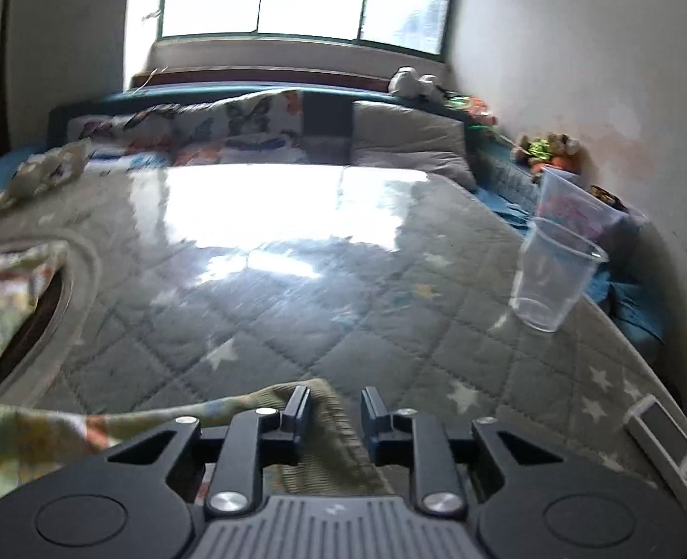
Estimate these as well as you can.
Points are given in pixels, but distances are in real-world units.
[INFO] the spot at column 237, row 388 to the spot at column 447, row 347 dist: 0.137 metres.
[INFO] the spot at column 352, row 479 to the spot at column 332, row 91 dist: 1.815 metres.
[INFO] the spot at column 223, row 79 to the spot at column 647, row 291 dist: 2.225 metres.
[INFO] the spot at column 608, row 98 camera depth: 1.148 metres.
